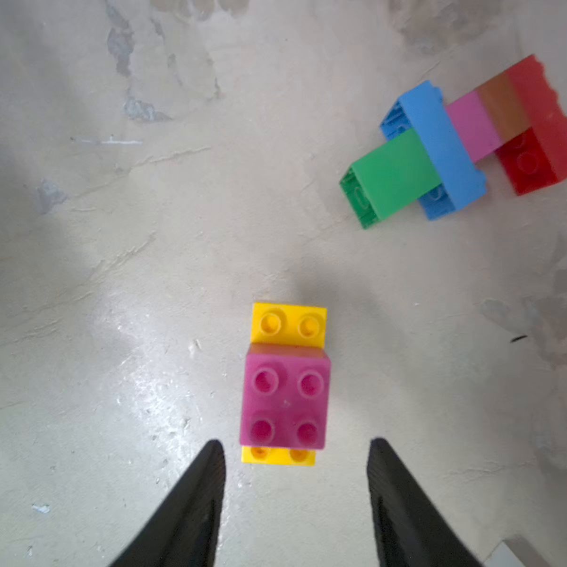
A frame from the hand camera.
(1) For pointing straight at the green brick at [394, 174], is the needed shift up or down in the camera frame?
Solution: up
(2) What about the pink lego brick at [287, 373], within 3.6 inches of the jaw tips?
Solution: yes
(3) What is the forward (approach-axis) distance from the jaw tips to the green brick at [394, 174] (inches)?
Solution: 4.4
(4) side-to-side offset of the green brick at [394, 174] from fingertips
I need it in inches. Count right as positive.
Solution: 2.0
